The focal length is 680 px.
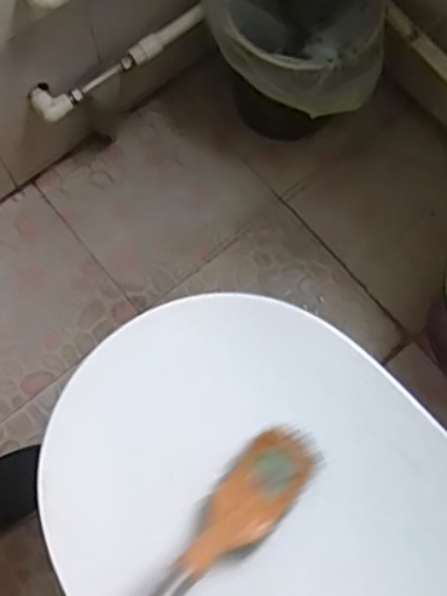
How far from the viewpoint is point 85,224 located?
109.7 centimetres

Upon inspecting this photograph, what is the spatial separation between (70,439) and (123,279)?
0.49 meters

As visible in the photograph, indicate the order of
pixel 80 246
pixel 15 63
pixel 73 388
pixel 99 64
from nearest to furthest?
pixel 73 388, pixel 15 63, pixel 99 64, pixel 80 246

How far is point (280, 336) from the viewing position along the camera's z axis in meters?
0.63

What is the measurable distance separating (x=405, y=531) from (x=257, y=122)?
720 mm

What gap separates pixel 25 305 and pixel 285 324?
55.1 centimetres

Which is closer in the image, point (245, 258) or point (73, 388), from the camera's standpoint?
point (73, 388)

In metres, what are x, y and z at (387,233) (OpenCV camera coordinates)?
(0.265, -0.104, 1.106)

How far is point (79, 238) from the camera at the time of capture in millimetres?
1083

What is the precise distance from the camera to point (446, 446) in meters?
0.59

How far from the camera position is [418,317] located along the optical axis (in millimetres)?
1043

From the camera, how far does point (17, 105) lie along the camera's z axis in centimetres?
94.5

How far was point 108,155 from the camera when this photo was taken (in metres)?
1.11

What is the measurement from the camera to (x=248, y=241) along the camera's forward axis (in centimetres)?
108.2

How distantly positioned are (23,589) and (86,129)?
0.70 meters

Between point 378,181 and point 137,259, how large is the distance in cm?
41.7

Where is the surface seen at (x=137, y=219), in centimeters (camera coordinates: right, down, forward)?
(-14.2, -12.9, 110.1)

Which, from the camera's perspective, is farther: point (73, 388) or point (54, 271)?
point (54, 271)

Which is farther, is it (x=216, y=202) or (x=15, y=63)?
(x=216, y=202)

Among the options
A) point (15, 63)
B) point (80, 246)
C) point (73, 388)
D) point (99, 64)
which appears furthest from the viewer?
point (80, 246)

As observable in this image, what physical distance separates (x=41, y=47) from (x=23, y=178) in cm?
25.1

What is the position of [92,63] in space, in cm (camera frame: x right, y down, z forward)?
(-18.9, -33.8, 96.6)

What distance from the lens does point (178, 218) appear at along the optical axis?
3.593ft
